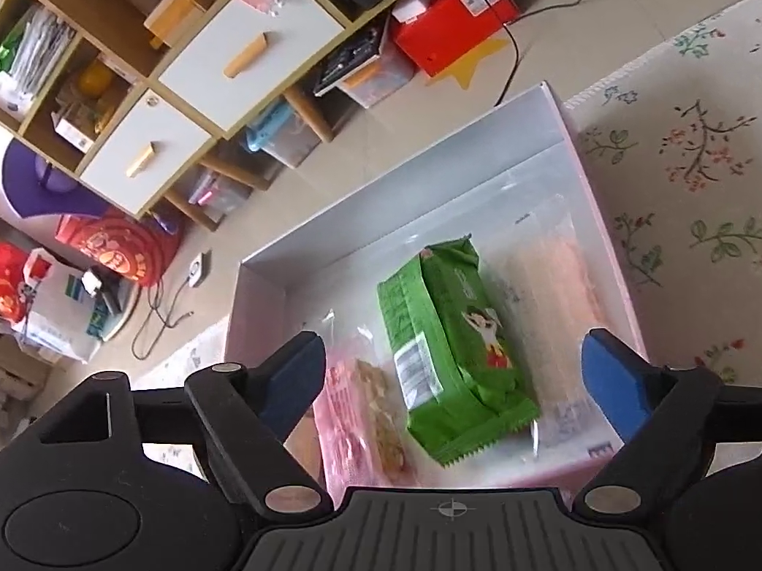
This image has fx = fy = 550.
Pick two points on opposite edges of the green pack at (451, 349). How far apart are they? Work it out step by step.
True span ≈ 5.0 cm
Endpoints: (396, 372), (501, 330)
Span in the image = √((501 - 396)² + (372 - 330)²) = 113 px
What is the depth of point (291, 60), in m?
0.998
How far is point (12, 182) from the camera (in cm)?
107.8
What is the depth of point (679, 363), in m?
0.208
